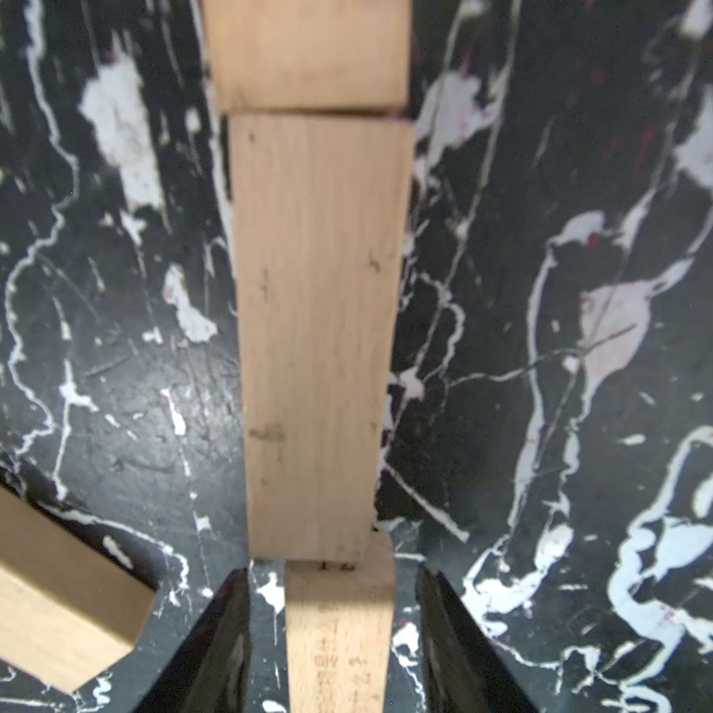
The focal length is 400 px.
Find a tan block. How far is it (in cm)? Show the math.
Location: (336, 649)
Endpoints: (286, 622), (391, 622)
Size in the image = 391 - 286 = 105 px
Physical size ≈ 2.2 cm
Depth = focal length * physical size / size in the image = 400 * 2.2 / 105 = 8.4 cm
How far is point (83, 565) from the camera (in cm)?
9.8
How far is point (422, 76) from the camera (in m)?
0.061
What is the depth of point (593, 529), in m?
0.097
